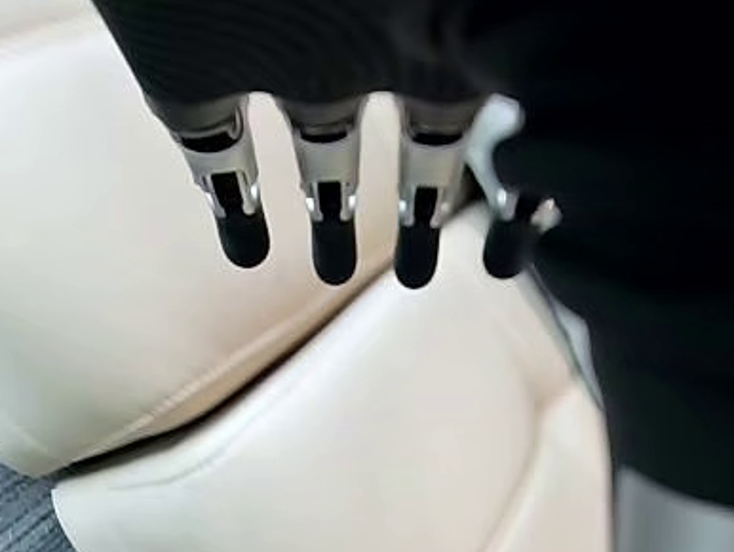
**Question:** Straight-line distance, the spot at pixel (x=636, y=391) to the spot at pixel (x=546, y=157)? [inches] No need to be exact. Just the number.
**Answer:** 1

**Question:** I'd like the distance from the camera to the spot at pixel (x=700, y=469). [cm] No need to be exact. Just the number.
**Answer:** 6

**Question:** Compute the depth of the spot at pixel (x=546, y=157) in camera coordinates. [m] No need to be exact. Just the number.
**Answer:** 0.06

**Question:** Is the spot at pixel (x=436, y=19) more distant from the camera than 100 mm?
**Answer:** No.

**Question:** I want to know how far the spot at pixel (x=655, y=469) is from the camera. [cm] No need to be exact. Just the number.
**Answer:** 6

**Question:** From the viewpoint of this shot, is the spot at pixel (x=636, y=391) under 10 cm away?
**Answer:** Yes.

